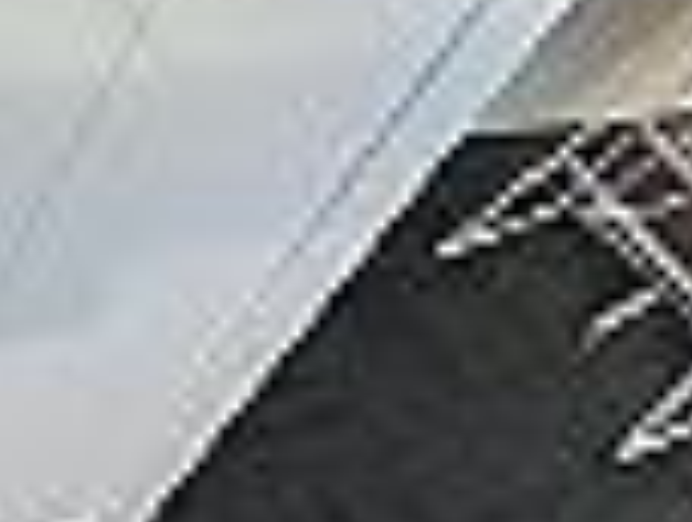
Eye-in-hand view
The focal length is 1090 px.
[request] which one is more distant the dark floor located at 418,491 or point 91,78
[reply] the dark floor located at 418,491
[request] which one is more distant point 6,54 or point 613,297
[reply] point 613,297
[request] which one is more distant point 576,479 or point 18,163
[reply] point 576,479
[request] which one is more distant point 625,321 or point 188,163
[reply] point 625,321
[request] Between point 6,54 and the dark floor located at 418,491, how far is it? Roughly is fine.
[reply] about 1275 millimeters
